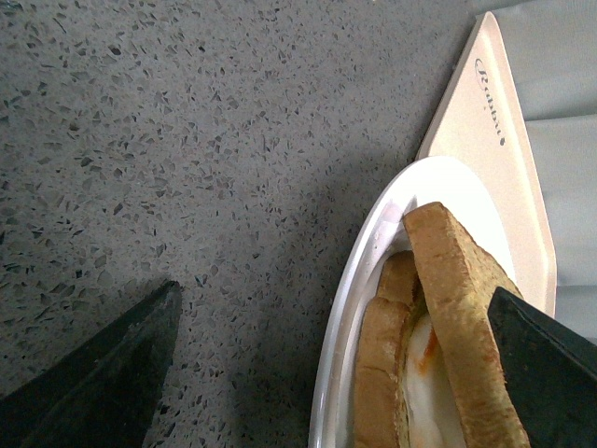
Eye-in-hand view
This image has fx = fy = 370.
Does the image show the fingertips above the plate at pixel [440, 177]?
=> No.
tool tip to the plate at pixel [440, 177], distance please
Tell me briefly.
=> It's 3.9 in.
